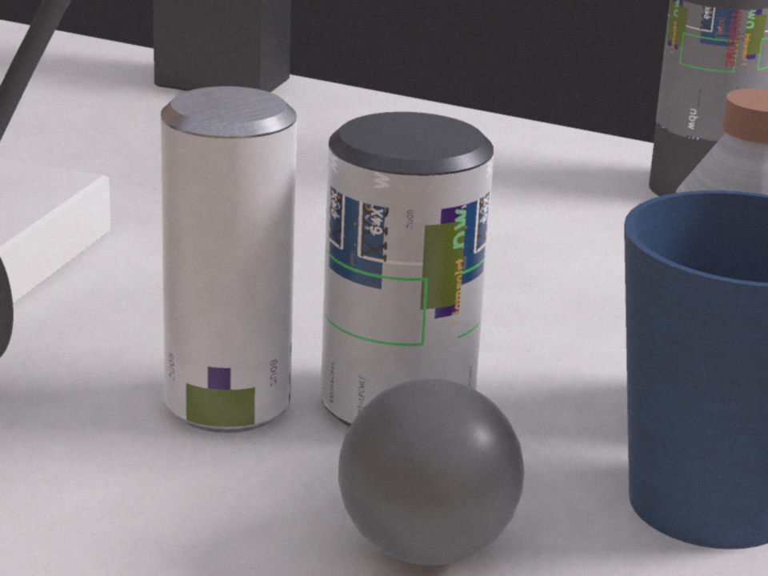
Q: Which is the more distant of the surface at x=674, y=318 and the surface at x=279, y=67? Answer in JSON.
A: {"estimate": "surface at x=279, y=67"}
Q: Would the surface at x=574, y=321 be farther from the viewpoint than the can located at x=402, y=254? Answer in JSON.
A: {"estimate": true}
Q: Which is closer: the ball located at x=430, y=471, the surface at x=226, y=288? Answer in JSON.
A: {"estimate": "ball located at x=430, y=471"}
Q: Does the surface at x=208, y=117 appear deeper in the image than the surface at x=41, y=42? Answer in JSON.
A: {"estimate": false}
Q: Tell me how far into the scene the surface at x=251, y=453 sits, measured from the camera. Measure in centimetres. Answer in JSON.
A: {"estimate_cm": 66.3}
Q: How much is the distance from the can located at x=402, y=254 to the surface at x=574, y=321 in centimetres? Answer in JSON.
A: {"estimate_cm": 17.4}
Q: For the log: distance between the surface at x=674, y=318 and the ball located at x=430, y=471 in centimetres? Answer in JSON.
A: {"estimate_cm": 10.1}
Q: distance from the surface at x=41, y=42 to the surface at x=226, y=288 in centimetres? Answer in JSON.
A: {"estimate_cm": 22.4}
